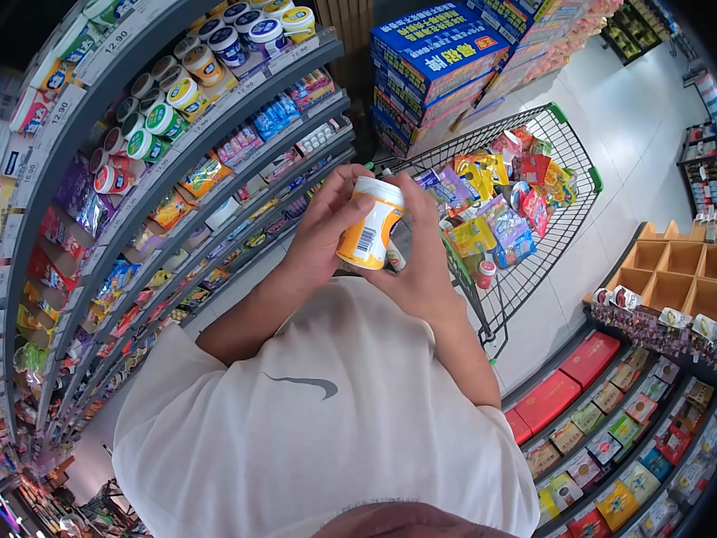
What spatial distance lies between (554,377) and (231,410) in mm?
1631

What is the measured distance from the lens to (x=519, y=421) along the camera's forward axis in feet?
3.565

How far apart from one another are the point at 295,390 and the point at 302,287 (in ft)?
0.394

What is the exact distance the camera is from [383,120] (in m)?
0.923

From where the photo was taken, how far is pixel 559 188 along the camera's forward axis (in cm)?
74.7

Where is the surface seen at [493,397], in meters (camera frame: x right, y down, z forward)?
(0.205, 0.188, 0.342)

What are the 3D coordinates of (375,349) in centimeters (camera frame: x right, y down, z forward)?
(2.0, 8.7, 29.2)

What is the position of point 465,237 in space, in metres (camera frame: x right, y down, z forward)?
(0.323, -0.095, 0.781)

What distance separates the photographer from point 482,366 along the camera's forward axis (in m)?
0.341

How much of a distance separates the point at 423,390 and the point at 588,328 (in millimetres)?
1731

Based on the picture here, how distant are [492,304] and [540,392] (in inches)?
36.88

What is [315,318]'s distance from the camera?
36.6cm

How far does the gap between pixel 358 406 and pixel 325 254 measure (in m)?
0.147

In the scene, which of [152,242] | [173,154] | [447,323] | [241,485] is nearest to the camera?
[241,485]

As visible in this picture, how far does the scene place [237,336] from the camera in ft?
1.046

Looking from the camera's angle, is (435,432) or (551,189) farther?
(551,189)

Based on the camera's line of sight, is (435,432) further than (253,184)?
No

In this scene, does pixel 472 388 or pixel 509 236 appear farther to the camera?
pixel 509 236

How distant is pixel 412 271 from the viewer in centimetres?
26.9

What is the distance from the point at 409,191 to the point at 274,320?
216 mm

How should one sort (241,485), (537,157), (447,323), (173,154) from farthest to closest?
1. (537,157)
2. (173,154)
3. (447,323)
4. (241,485)

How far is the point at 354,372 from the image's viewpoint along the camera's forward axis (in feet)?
0.833

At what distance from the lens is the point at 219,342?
325 mm
